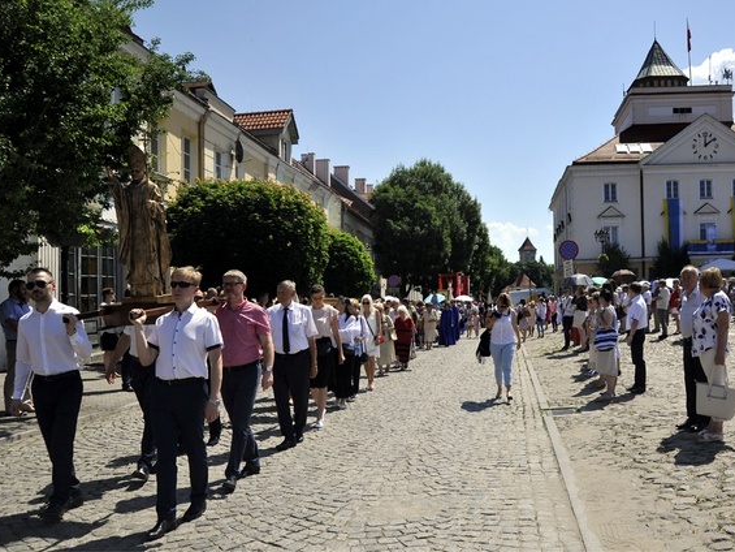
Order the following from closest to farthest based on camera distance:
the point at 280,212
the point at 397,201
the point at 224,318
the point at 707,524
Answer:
the point at 707,524
the point at 224,318
the point at 280,212
the point at 397,201

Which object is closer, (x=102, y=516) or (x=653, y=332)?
(x=102, y=516)

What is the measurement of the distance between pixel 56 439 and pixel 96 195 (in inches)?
311

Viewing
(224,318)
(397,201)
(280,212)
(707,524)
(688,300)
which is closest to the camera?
(707,524)

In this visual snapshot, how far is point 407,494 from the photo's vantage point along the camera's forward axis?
6.57m

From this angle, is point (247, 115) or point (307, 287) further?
point (247, 115)

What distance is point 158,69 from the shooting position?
1271 cm

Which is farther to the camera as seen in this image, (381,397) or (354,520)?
(381,397)

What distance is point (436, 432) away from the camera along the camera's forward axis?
382 inches

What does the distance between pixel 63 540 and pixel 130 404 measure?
6.97 m

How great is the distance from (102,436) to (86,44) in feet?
17.6

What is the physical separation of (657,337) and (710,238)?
41.0 metres

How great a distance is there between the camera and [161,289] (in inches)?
440

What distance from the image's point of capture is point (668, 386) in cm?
1272

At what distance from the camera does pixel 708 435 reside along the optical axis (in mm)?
7958

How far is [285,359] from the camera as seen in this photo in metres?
8.91

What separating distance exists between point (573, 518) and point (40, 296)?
443 cm

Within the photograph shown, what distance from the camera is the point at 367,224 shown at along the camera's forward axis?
59930mm

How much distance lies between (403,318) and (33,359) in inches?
564

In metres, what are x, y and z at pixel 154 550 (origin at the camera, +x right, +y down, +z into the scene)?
(-1.42, 1.83, 5.19)

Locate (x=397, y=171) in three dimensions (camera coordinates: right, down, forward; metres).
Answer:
(2.41, -8.39, 61.83)

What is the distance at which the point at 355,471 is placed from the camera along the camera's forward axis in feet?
24.6

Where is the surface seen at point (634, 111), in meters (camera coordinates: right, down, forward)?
(23.21, -14.32, 66.57)
